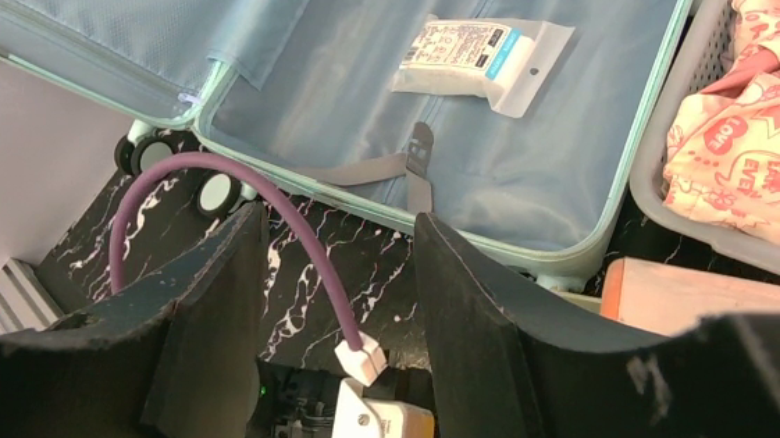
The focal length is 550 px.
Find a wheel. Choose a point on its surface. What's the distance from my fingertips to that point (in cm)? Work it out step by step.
Where the fingertips would meet: pixel (334, 224), depth: about 14.9 cm
Wheel: pixel (155, 148), depth: about 63.4 cm
Ahead = object depth - fingertip depth = 63.4 - 14.9 = 48.5 cm
Right of the fingertips: about -21.4 cm
Down from the fingertips: about -2.6 cm
Distance = sqrt(ahead^2 + right^2 + down^2) = sqrt(48.5^2 + (-21.4)^2 + (-2.6)^2) = 53.1 cm
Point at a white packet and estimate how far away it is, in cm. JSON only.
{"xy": [497, 60], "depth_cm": 51.4}
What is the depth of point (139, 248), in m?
0.685
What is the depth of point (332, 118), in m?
0.632
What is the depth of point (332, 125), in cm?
62.4
